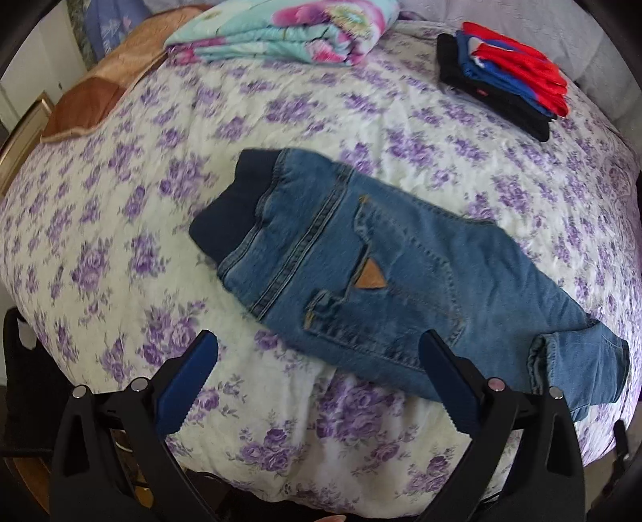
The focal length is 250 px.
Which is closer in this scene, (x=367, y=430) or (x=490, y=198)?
(x=367, y=430)

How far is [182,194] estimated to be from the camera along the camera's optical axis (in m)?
0.22

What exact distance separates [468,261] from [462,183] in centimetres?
11.3

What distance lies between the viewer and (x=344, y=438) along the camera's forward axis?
0.16 metres

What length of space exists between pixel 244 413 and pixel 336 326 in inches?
3.80

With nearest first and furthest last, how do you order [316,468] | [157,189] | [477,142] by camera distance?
1. [316,468]
2. [157,189]
3. [477,142]

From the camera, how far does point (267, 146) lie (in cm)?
24.1

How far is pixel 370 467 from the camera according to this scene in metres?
0.15

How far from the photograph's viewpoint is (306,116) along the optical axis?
0.26m

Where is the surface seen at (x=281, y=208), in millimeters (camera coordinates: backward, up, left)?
(-163, 38, 24)

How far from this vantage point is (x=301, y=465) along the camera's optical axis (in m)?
0.15

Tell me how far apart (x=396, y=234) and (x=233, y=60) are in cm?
44.6

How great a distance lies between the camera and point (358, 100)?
0.27 meters

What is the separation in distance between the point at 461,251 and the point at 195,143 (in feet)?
1.03

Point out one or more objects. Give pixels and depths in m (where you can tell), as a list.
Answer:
- brown cushion (88,100)
- flowered bedspread (120,224): 0.204 m
- folded floral quilt (289,36)

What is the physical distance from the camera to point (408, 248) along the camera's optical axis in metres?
0.19

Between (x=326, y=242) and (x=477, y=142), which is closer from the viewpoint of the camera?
(x=326, y=242)

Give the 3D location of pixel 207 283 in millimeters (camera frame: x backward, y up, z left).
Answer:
(-185, -16, 89)
